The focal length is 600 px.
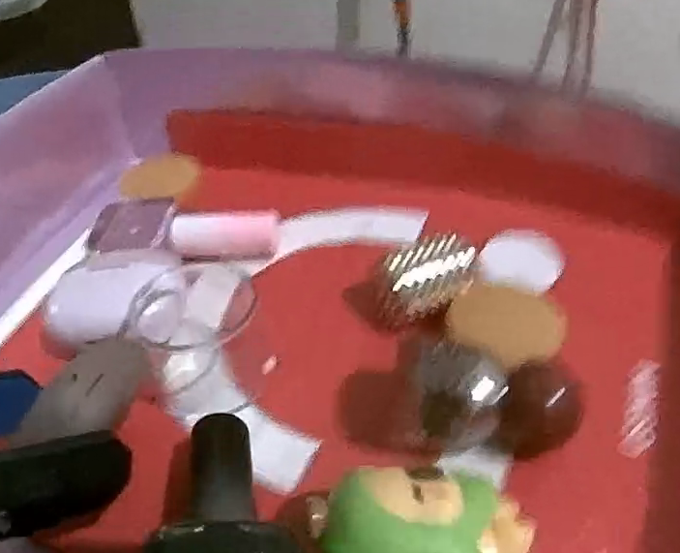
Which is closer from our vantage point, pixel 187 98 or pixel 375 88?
pixel 375 88

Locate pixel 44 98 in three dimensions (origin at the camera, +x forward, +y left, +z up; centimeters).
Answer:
(25.2, 13.3, 9.3)

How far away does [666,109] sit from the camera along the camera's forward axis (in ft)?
3.893

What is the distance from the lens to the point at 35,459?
105mm

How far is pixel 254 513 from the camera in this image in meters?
0.126

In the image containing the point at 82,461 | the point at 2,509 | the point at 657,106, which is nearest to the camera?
the point at 2,509

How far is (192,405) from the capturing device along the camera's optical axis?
0.582 feet

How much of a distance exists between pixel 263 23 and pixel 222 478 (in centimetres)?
141.9

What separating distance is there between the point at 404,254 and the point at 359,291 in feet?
0.097

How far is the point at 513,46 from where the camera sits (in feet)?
4.053

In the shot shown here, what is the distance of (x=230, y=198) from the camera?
27.5cm

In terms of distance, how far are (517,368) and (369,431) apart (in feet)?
0.159

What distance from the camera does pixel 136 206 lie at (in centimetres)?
24.4

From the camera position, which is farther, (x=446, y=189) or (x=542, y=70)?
(x=542, y=70)

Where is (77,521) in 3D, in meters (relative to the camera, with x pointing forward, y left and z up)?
(0.147, 0.075, -0.069)

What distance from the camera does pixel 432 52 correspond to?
129.9 centimetres

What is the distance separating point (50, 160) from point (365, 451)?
20.9cm
